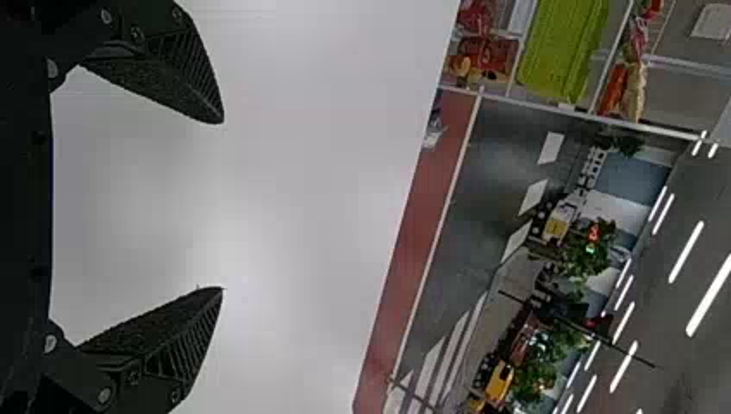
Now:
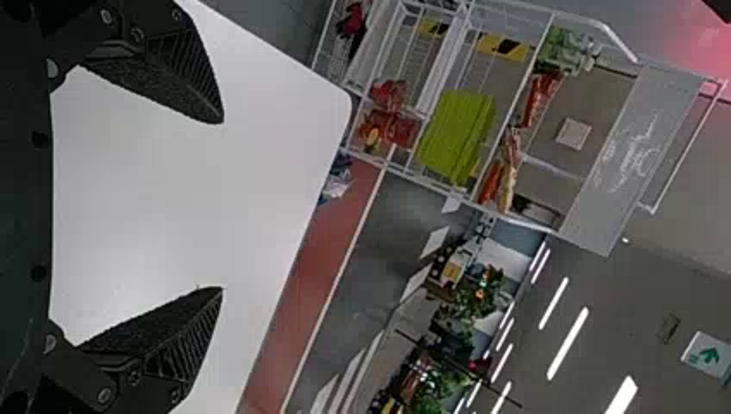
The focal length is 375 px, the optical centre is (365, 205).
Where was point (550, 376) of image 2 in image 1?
[691, 332]
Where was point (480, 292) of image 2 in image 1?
[590, 247]
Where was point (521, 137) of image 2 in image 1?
[648, 30]
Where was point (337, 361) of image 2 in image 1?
[442, 324]
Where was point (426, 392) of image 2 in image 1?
[537, 355]
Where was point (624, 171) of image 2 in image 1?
out of view
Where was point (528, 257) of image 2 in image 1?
[645, 206]
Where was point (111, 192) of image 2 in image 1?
[255, 16]
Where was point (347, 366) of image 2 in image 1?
[452, 329]
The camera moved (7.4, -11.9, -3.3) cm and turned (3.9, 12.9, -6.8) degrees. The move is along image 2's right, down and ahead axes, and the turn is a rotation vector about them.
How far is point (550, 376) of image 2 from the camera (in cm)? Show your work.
Same point in image 1: (691, 332)
Lens distortion: small
Without the rotation = (691, 332) rotated by (-3.9, -12.9, 6.8) degrees = (556, 370)
Disparity in x = 556 - 550 = 6 px, too small to triangulate
Depth ~ 571.5 cm
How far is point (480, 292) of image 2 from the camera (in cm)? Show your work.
Same point in image 1: (590, 247)
Lens distortion: small
Without the rotation = (590, 247) rotated by (-3.9, -12.9, 6.8) degrees = (482, 287)
Disparity in y = 287 - 292 = -5 px, too small to triangulate
Depth ~ 929.6 cm
